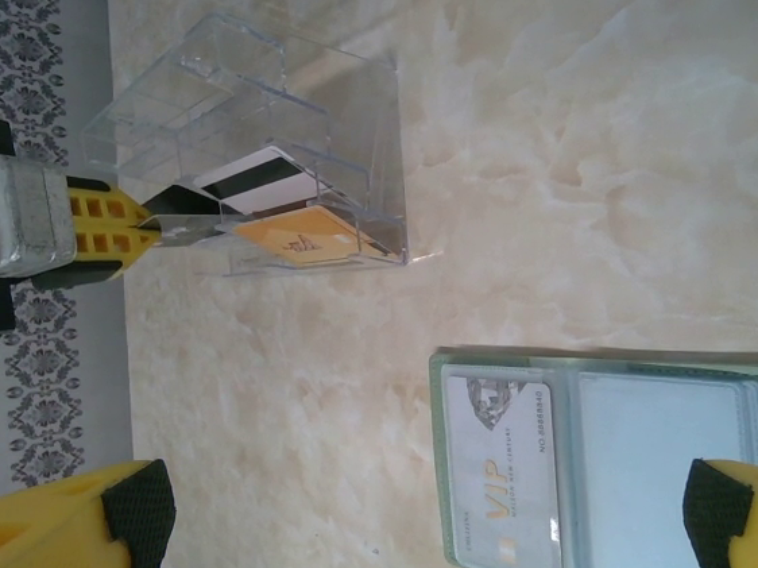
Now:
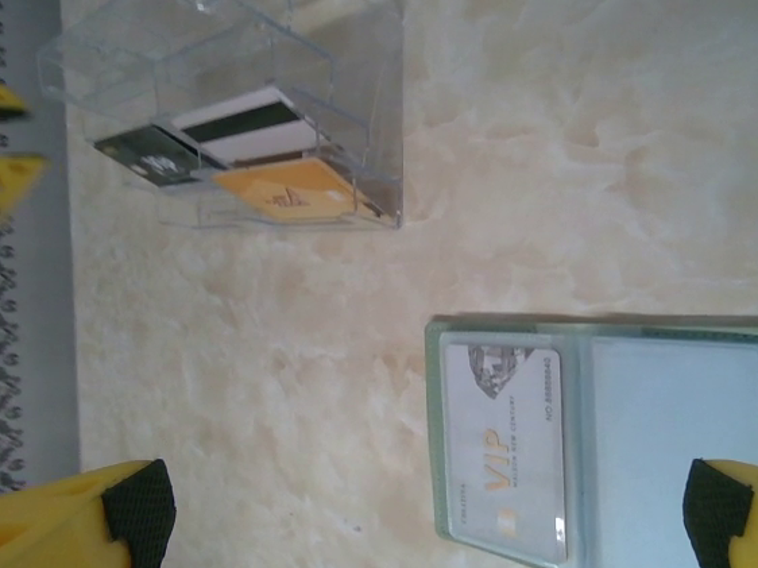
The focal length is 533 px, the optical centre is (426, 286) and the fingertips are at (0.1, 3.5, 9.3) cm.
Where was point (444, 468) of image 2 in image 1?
[449, 496]
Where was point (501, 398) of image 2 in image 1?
[497, 430]
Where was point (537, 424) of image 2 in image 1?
[531, 456]
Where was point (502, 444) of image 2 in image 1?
[500, 474]
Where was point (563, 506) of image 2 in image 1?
[558, 537]
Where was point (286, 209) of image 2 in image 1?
[302, 254]
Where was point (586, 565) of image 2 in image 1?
out of view
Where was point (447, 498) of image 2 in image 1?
[452, 525]
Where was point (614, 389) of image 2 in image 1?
[601, 423]
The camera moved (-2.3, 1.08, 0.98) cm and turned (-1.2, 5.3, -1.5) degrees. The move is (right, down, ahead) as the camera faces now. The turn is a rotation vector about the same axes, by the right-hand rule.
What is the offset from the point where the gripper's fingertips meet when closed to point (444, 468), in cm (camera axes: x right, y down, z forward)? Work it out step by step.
Same point in image 1: (449, 496)
Lens distortion: small
Without the rotation = (449, 496) rotated by (1.2, -5.3, 1.5) degrees = (394, 483)
Parallax in x = 394 - 444 = -50 px
Pixels from centre = 394 - 426 = -32 px
Depth = (focal length * move right - pixels from centre * move ahead) / parallax = (533 * (-2.3) - (-32) * 0.98) / (-50) = (-1225.9 - (-31.36)) / (-50) = -1194.54 / (-50) = 23.9 cm
Right of the camera = (x - centre x) * depth / focal length = (444 - 426) * 23.9 / 533 = 0.8 cm
Down from the camera = (y - centre y) * depth / focal length = (468 - 286) * 23.9 / 533 = 8.2 cm
Offset = (right, down, depth) - fingertips = (0.8, 8.2, 23.9) - (0.1, 3.5, 9.3) = (0.7, 4.7, 14.6) cm
If I closed now, would that point be between the fingertips? no
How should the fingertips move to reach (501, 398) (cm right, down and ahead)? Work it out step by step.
Same point in image 1: (497, 430)
Lens distortion: small
Without the rotation = (497, 430) rotated by (1.2, -5.3, 1.5) degrees = (443, 418)
Parallax in x = 443 - 501 = -58 px
Pixels from centre = 443 - 426 = 17 px
Depth = (focal length * move right - pixels from centre * move ahead) / parallax = (533 * (-2.3) - 17 * 0.98) / (-58) = (-1225.9 - 16.66) / (-58) = -1242.56 / (-58) = 21.4 cm
Right of the camera = (x - centre x) * depth / focal length = (501 - 426) * 21.4 / 533 = 3.0 cm
Down from the camera = (y - centre y) * depth / focal length = (398 - 286) * 21.4 / 533 = 4.5 cm
Offset = (right, down, depth) - fingertips = (3.0, 4.5, 21.4) - (0.1, 3.5, 9.3) = (2.9, 1.0, 12.1) cm
If I closed now, would that point be between the fingertips? no
